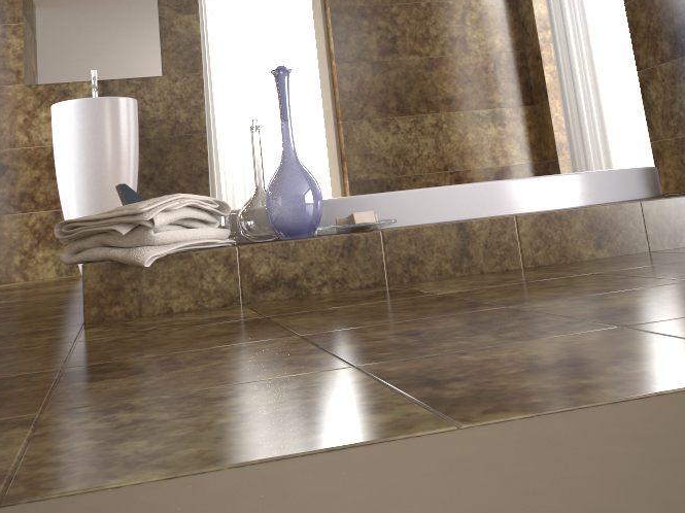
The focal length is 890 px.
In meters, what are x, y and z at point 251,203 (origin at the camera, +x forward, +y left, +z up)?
(2.23, 0.22, 0.13)

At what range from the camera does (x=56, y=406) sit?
1.02m

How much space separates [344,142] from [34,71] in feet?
6.07

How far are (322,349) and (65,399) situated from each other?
1.09 feet

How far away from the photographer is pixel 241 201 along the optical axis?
520 centimetres

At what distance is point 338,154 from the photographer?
5497 mm

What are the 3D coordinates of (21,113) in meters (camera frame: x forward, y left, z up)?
(4.95, 1.80, 0.77)

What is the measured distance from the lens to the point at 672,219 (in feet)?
7.51

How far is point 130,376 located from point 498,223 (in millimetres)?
1206

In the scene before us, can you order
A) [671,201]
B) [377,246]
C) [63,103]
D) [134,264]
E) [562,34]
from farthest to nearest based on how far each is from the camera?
[562,34] > [63,103] > [671,201] > [377,246] > [134,264]

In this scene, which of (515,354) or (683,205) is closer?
(515,354)

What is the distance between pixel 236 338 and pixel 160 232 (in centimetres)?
60

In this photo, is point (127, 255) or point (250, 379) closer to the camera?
point (250, 379)

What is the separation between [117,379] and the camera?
116cm

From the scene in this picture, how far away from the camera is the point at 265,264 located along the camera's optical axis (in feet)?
6.75

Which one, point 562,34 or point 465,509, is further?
point 562,34

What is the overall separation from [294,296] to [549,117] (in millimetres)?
3803

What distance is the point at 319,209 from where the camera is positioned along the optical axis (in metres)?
2.12

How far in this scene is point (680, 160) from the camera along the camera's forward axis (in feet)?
14.1

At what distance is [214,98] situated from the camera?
5.19 m

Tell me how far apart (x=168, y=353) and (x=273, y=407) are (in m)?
0.50

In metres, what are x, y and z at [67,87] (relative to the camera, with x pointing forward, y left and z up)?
(5.00, 1.57, 0.93)

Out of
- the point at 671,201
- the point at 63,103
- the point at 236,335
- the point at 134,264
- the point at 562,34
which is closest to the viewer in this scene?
the point at 236,335
